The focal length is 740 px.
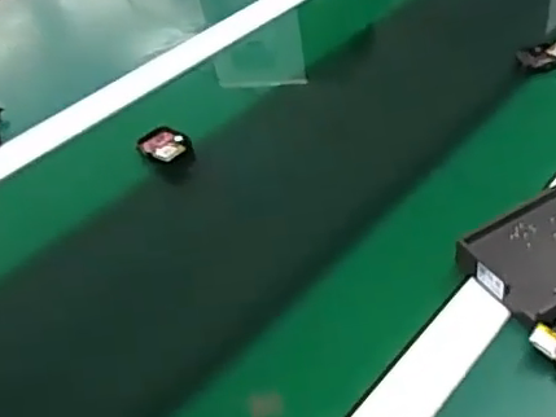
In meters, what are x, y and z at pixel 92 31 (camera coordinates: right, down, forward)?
(-0.231, -0.227, 1.016)

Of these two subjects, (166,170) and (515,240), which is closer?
(515,240)

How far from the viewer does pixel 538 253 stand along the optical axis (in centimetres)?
51.0

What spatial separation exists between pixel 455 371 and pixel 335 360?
89 millimetres

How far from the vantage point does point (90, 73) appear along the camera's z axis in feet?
3.356

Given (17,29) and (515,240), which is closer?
(515,240)

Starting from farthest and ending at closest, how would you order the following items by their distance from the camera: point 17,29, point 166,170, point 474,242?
point 17,29, point 166,170, point 474,242

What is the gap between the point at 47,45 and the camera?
3.199 ft

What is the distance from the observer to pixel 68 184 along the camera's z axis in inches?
28.51

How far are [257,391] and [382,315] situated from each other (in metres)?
0.118

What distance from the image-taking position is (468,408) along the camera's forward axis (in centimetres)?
45.3

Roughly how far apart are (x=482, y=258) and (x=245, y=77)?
616 millimetres

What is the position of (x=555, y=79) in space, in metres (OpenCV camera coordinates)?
(0.286, -0.134, 0.730)

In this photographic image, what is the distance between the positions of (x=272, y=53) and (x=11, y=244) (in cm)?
48.8

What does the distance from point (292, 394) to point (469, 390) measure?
0.116 meters

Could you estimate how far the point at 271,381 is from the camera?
1.630 ft

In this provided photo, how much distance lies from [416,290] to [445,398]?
0.424 feet

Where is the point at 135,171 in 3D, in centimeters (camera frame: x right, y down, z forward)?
(-13.5, -3.5, 75.8)

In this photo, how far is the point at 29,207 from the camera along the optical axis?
0.697 meters

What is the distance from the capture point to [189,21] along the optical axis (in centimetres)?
110.3

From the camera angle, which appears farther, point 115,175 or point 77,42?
point 77,42

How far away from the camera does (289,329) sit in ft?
1.786

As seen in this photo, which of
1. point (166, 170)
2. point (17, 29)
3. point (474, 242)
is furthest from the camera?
point (17, 29)
